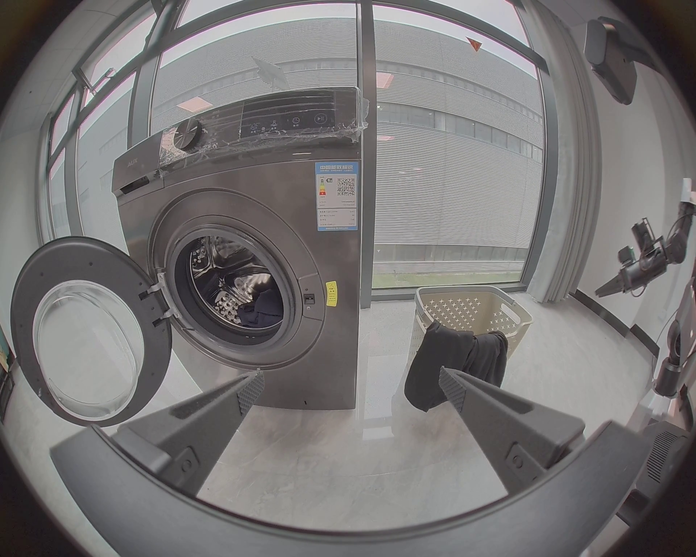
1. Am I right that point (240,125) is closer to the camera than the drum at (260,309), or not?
Yes
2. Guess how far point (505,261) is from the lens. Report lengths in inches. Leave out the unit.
49
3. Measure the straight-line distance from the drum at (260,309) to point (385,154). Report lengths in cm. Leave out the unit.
98
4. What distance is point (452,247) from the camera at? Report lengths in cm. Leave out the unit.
117
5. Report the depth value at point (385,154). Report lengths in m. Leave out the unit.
0.91
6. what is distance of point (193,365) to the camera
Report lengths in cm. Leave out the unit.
47
